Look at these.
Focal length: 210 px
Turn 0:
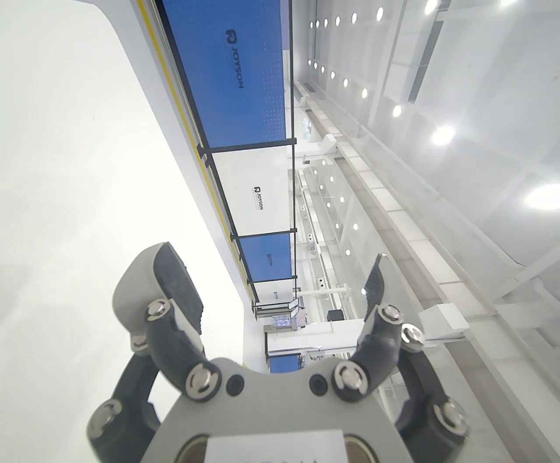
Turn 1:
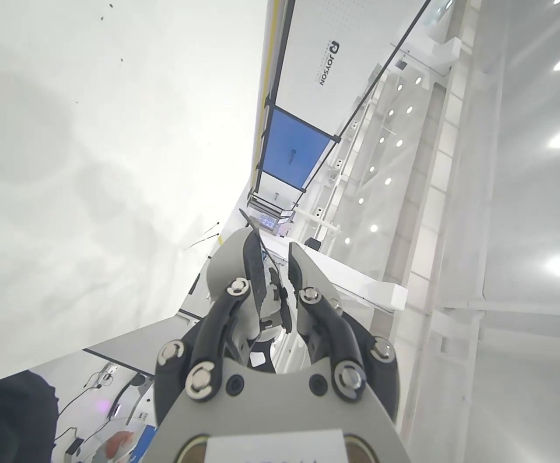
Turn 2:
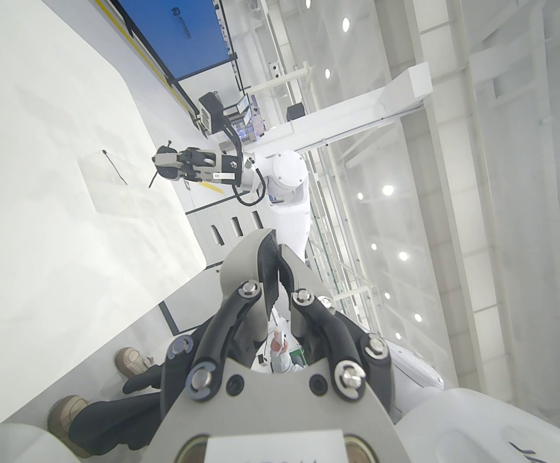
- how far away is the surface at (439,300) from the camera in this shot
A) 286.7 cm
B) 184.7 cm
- A
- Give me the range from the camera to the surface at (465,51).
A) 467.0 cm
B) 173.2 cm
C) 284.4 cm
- B
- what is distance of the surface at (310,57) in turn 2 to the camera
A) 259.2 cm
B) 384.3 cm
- B
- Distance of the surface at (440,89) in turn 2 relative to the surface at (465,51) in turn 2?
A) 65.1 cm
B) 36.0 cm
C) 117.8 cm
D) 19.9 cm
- B
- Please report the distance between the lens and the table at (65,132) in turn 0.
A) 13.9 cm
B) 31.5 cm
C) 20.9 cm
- C
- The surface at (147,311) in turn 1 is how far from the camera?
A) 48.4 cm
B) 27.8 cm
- A
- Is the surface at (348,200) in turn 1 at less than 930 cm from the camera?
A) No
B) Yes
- B
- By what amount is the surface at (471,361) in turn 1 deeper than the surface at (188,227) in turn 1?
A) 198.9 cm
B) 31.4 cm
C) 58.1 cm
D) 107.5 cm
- A
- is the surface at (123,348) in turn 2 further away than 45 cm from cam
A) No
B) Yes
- B
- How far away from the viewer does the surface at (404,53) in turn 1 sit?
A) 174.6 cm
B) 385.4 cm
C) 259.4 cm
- B
